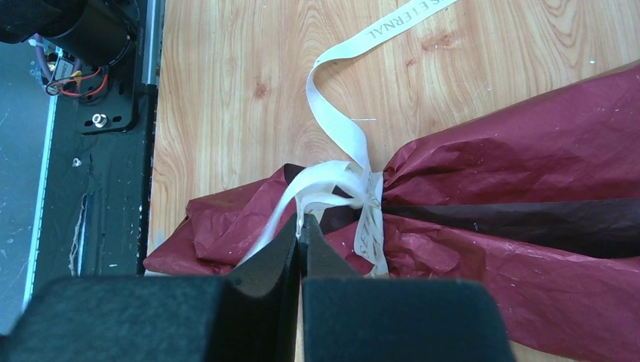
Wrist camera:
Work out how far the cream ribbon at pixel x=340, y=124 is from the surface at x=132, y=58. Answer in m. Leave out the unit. 0.239
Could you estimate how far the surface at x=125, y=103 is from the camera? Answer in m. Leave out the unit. 0.334
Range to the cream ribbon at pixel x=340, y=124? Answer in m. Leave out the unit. 0.287
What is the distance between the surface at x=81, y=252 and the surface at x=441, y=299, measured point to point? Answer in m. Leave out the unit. 0.382
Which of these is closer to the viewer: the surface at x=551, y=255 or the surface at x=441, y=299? surface at x=441, y=299
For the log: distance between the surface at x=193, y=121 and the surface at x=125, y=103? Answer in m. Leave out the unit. 0.079
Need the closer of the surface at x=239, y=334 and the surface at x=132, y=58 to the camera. surface at x=239, y=334
